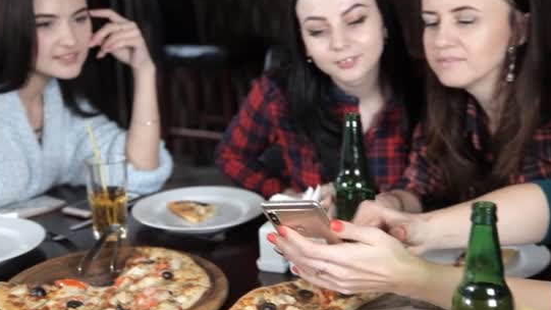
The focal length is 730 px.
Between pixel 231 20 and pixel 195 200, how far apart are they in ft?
10.9

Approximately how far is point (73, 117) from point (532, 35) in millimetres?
1398

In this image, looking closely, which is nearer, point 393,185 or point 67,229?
point 67,229

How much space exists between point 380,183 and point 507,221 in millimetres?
739

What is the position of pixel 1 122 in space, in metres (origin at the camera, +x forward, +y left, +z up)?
(2.12, 0.80, 0.09)

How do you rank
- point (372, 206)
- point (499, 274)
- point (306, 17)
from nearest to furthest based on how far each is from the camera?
point (499, 274) → point (372, 206) → point (306, 17)

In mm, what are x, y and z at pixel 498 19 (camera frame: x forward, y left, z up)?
(1781, -543, 329)

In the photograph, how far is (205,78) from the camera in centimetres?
523

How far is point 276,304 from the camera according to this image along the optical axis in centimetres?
125

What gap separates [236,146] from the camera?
2.43 m

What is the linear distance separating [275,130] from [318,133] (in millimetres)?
225

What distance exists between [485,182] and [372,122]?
1.38 feet

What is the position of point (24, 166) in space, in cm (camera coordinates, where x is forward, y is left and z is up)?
(213, 74, -3)

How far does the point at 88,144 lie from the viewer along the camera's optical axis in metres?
2.33

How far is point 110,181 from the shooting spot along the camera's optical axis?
164 cm

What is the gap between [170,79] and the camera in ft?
17.5

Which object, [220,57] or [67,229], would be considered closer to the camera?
[67,229]

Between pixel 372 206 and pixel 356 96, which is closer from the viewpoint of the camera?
pixel 372 206

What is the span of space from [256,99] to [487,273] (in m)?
1.54

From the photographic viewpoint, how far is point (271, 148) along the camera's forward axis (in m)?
2.53

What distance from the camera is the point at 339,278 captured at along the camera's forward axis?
1187 mm

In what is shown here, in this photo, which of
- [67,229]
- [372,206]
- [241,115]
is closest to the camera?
[372,206]

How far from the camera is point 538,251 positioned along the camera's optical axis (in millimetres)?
1445
